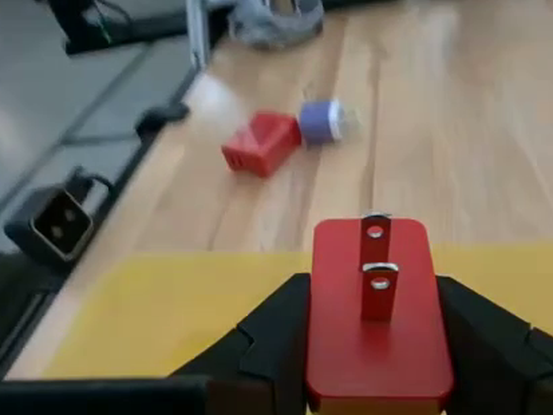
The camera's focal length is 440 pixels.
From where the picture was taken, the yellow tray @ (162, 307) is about 25.5 cm away.
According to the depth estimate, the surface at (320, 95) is 44.1 cm from the camera.
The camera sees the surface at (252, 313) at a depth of 8.2 cm.
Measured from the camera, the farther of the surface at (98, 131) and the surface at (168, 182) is the surface at (98, 131).
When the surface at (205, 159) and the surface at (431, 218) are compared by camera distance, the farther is the surface at (205, 159).
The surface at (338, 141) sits 37.4 cm from the camera.
